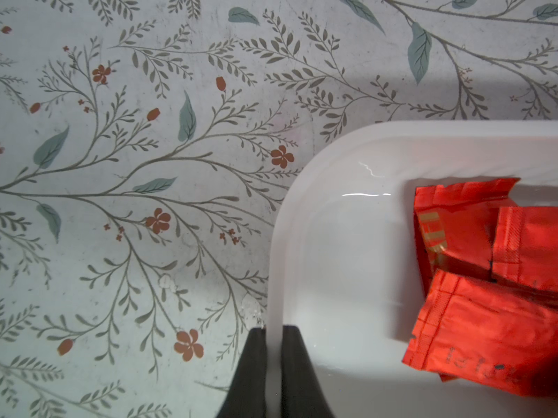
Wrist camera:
- What distance separates the spot at pixel (233, 232) from the camera? Reply in plain English.
- Close to 0.153 m.
- What distance separates the spot at pixel (241, 294) from the camera? Reply in plain English.
- Close to 0.150 m.
- What distance separates the spot at pixel (24, 48) from the camera? Reply in plain English.
- Close to 0.174 m.
- What distance separates the spot at pixel (16, 329) from the camera? Reply in plain English.
- Close to 0.158 m.
- What distance separates the spot at pixel (484, 276) from the camera? Reply in plain English.
- Close to 0.119 m.
